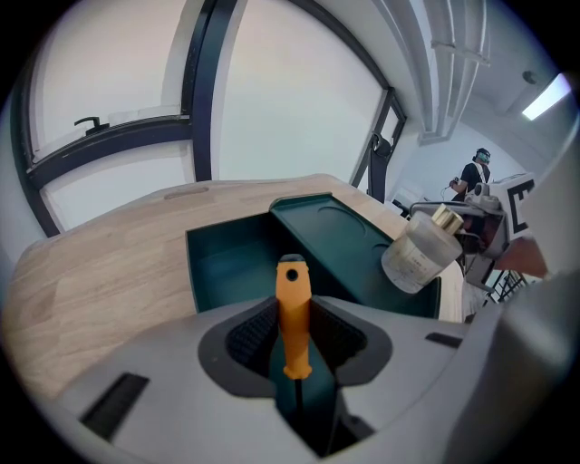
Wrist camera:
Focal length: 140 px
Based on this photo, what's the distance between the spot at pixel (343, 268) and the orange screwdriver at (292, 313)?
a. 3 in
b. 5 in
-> a
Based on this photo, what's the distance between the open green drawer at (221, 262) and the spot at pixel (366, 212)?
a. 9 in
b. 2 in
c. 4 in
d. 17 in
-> d
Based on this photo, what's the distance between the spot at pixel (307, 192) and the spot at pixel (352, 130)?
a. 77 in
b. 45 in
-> b
